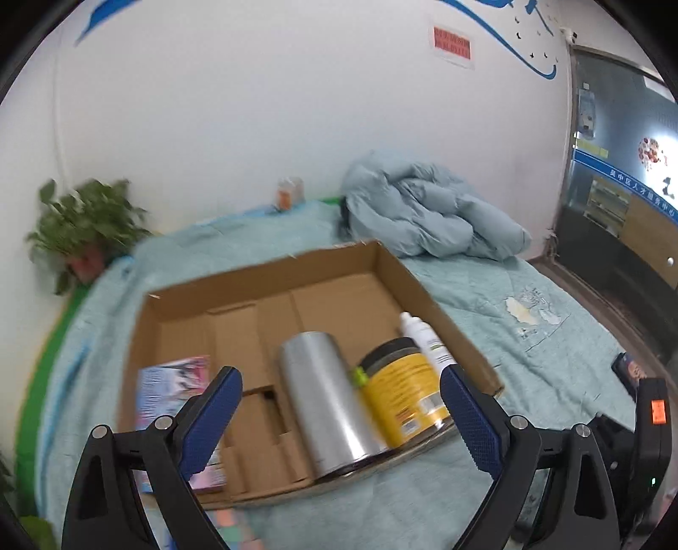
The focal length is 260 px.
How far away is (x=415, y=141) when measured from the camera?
1.027m

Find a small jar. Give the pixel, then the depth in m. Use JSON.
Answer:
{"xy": [288, 193], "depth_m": 0.891}

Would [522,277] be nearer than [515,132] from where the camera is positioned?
Yes

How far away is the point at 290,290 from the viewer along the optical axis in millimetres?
502

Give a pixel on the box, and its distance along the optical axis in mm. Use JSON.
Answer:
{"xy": [170, 317], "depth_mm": 442}

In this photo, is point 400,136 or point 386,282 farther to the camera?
point 400,136

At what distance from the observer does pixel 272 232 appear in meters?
0.782

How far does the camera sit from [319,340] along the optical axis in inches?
11.92

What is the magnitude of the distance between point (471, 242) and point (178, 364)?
2.169ft

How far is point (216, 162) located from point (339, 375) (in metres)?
0.901

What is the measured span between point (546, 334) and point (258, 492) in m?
0.543

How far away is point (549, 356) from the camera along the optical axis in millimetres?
352

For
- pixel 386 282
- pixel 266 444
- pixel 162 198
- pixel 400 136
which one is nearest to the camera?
pixel 266 444

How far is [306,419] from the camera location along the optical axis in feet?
0.768

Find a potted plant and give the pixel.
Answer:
(85, 229)

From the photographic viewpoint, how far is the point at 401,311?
0.436m

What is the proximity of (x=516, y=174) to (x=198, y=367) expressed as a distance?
2.004 meters

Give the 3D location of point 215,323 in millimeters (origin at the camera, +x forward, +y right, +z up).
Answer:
(359, -186, -48)

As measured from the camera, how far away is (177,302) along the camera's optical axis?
17.00 inches

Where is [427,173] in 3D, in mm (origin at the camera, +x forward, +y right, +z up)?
(595, 226, 304)
